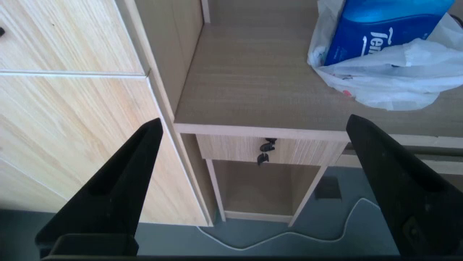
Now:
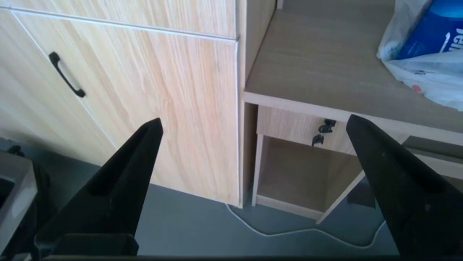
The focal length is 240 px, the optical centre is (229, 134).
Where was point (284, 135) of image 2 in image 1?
[230, 156]
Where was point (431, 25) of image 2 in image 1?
[348, 30]
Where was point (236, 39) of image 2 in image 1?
[146, 74]
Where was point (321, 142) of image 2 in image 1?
[267, 159]
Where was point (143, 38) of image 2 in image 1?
[41, 83]
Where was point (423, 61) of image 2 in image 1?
[348, 65]
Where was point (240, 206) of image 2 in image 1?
[210, 225]
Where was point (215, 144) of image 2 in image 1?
[163, 176]
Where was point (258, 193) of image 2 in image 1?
[225, 209]
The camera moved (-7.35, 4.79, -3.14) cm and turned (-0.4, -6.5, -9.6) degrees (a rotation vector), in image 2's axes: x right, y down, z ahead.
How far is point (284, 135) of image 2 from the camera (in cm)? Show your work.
In image 1: (230, 156)
Lens distortion: small
Without the rotation = (230, 156) rotated by (0.4, 6.5, 9.6) degrees = (254, 157)
Parallax in x = 254 - 284 = -30 px
Pixels from centre = 254 - 229 = 25 px
Depth = (focal length · move right - pixels from centre · move ahead) / parallax = (240 · (-7.35) - 25 · (-3.14)) / (-30) = (-1764 - (-78.5)) / (-30) = -1685.5 / (-30) = 56.2 cm
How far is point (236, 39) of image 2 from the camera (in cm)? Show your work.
In image 1: (146, 74)
Lens distortion: small
Without the rotation = (146, 74) rotated by (0.4, 6.5, 9.6) degrees = (186, 64)
Parallax in x = 186 - 236 = -50 px
Pixels from centre = 186 - 229 = -43 px
Depth = (focal length · move right - pixels from centre · move ahead) / parallax = (240 · (-7.35) - (-43) · (-3.14)) / (-50) = (-1764 - 135.02) / (-50) = -1899.02 / (-50) = 38.0 cm
